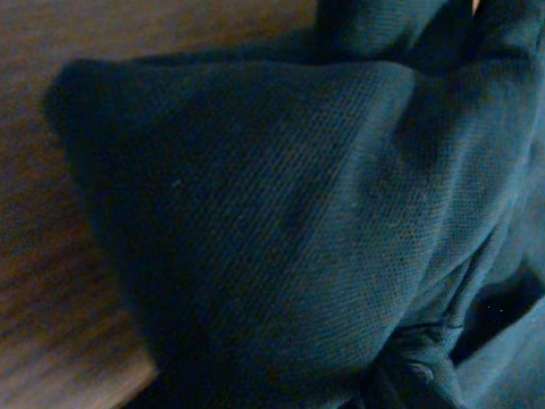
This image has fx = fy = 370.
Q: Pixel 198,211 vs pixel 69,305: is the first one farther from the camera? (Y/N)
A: N
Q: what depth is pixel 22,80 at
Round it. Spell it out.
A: three inches
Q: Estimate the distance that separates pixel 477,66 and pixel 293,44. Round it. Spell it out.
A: two inches
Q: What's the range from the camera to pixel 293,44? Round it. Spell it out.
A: four inches
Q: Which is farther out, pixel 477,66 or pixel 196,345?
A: pixel 477,66
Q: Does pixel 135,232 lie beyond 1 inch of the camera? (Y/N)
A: Y
